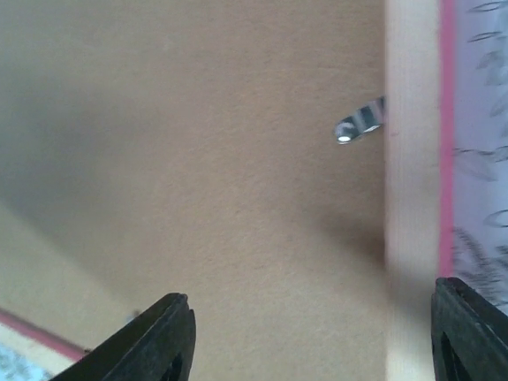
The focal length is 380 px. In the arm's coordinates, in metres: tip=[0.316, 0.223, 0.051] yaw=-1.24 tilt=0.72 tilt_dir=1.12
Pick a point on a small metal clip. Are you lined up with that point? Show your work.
Small metal clip: at (366, 119)
Spot straight below the gripper: (361, 281)
Gap right in the image ≈ 0.005 m
Gap up in the image ≈ 0.054 m
Image right, in the arm's axes = (cos(yaw), sin(yaw)) = (cos(-1.24), sin(-1.24)) = (0.325, -0.946)
Image up, in the arm's axes = (-sin(yaw), cos(yaw)) = (0.946, 0.325)
Move = gap right * image right + gap up * image up = 0.005 * (0.325, -0.946) + 0.054 * (0.946, 0.325) = (0.053, 0.013) m
Target = tip + move = (0.316, 0.223) + (0.053, 0.013) = (0.369, 0.236) m
Length of the move = sqrt(0.053^2 + 0.013^2) = 0.055 m
Lined up (within 0.02 m)? 0.055 >= 0.02, so no
